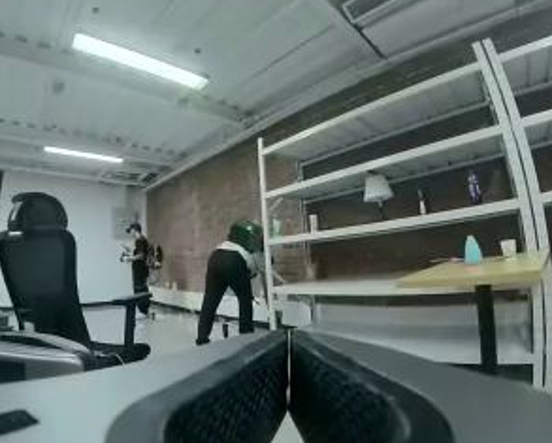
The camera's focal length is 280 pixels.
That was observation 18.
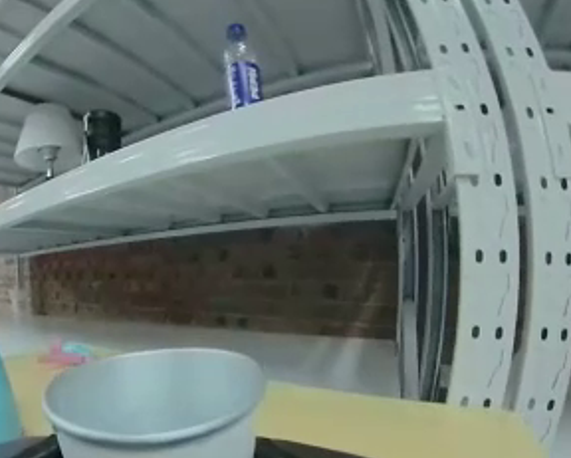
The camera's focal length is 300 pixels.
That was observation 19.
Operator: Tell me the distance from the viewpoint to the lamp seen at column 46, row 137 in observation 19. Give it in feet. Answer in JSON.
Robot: {"value_ft": 2.2}
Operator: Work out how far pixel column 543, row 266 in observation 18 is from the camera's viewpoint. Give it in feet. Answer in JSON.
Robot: {"value_ft": 2.5}
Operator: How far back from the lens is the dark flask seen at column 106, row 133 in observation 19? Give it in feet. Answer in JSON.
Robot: {"value_ft": 1.8}
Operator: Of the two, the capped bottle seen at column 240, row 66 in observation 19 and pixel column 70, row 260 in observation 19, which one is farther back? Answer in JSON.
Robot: {"value": "pixel column 70, row 260 in observation 19"}
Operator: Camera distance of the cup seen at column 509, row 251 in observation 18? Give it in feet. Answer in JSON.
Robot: {"value_ft": 3.5}
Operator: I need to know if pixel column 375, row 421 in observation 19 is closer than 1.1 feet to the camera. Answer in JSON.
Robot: {"value": true}
